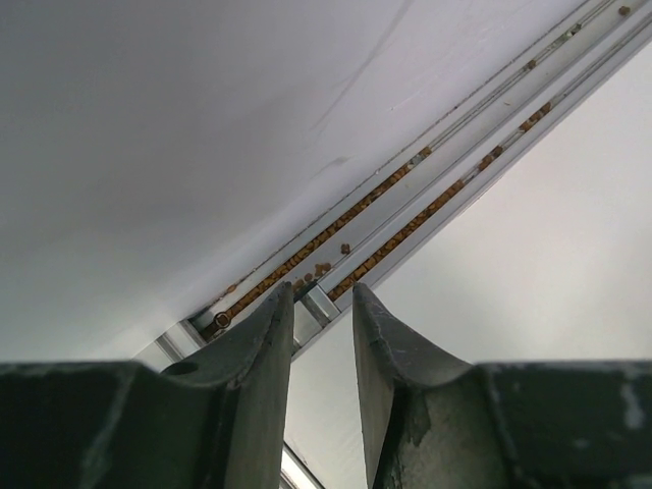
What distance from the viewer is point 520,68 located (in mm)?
400

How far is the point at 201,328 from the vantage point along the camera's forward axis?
1.037 ft

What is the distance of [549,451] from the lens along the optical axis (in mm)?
30

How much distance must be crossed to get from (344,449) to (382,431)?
239mm

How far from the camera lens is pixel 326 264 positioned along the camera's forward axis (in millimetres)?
337

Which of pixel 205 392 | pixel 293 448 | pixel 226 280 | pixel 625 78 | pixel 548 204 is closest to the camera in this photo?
pixel 205 392

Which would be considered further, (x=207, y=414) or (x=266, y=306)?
(x=266, y=306)

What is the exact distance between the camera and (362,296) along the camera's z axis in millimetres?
128

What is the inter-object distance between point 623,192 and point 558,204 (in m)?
0.07

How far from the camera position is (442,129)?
0.38 meters

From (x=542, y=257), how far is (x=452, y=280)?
8.3 cm

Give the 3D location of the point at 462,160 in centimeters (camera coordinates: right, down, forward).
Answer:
(11.8, -7.5, 35.1)

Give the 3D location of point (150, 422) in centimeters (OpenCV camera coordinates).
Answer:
(-1.7, 1.6, 3.6)

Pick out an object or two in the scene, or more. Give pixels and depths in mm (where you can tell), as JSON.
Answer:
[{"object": "pale wall", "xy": [153, 122]}, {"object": "metal rail", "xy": [408, 194], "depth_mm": 359}]

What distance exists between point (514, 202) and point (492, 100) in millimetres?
125

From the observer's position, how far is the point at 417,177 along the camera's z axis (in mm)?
364

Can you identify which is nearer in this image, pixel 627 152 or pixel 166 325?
pixel 166 325

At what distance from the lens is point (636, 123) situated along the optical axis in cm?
35.7
